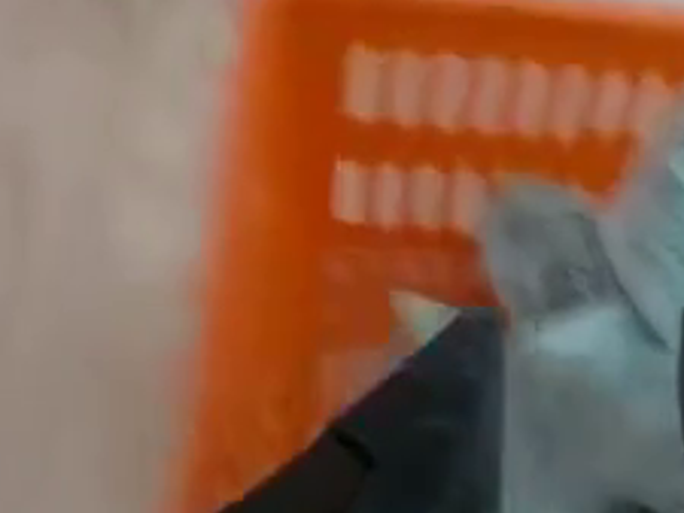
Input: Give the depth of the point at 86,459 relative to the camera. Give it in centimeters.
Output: 16.5cm.
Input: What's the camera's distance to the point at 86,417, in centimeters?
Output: 16.8cm.
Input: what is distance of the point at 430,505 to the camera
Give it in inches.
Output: 2.5in.
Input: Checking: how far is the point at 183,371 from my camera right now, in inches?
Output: 6.8in.
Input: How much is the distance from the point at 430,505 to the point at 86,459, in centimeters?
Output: 11.0cm.
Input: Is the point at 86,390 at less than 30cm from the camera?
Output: Yes.
